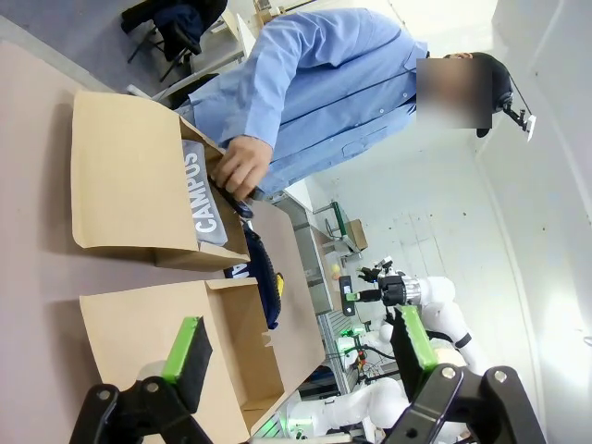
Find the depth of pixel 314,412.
1.010 metres from the camera.

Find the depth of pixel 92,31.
1.472 metres from the camera.

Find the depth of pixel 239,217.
0.655 metres from the camera.

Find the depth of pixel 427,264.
3.368 metres from the camera.

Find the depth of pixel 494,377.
0.084 metres from the camera.

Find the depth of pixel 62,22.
1.223 metres from the camera.

